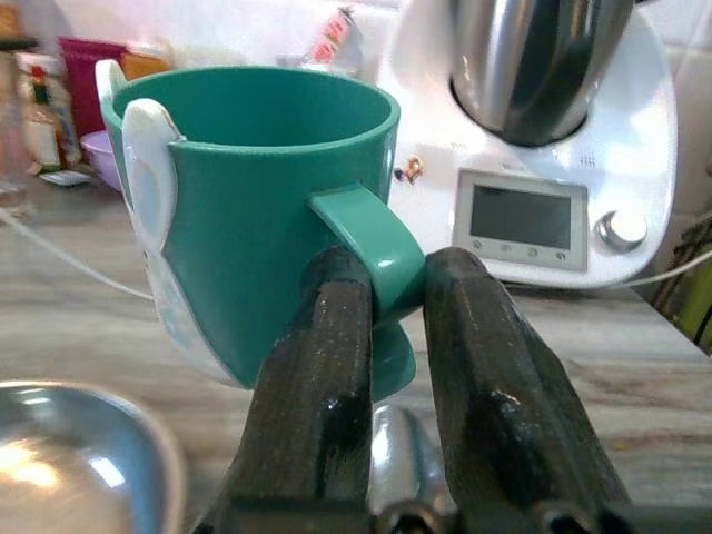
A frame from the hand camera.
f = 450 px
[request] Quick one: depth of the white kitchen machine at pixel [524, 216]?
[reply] Roughly 42.9 centimetres
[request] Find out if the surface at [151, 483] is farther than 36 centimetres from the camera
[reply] No
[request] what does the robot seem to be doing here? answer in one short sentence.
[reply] it seems to be holding up a green mug by its handle over the counter.
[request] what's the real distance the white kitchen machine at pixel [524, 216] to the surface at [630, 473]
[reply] Roughly 24.3 centimetres
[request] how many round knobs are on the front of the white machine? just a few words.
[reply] one round knob
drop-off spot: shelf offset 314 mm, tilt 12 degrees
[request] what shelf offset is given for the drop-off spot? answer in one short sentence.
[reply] the shelf offset is 314 mm.
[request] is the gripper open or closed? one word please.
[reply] closed
